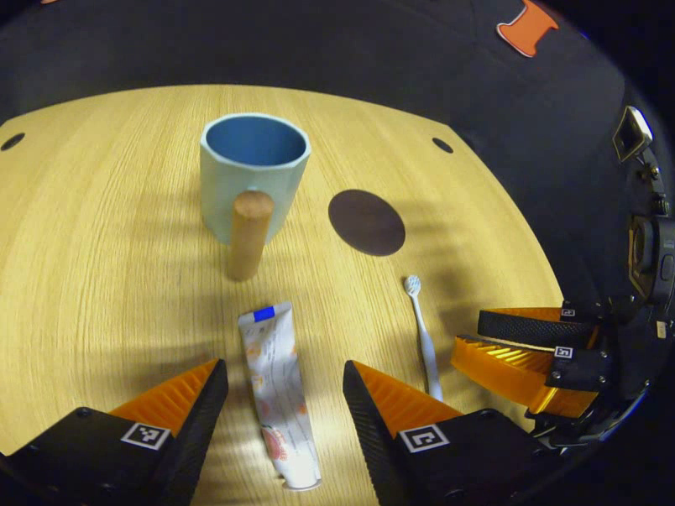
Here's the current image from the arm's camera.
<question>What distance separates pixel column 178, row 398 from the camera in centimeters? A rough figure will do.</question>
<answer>8</answer>
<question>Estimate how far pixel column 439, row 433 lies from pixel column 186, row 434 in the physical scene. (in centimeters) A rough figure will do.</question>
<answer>9</answer>
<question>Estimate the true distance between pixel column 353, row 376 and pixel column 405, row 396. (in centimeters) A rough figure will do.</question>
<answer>4</answer>
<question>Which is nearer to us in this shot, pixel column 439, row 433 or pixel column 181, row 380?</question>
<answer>pixel column 439, row 433</answer>
